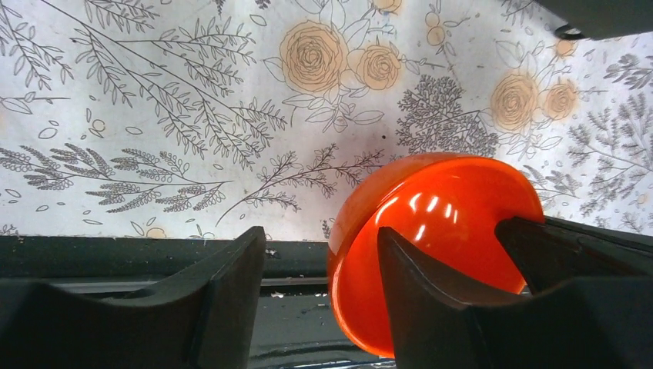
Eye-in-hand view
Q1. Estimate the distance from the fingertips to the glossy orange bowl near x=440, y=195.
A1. around 68 millimeters

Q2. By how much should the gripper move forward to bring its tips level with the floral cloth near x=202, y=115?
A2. around 67 millimeters

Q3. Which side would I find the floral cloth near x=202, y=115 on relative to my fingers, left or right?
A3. left

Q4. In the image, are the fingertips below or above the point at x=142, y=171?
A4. below

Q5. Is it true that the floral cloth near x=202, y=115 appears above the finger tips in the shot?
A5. yes

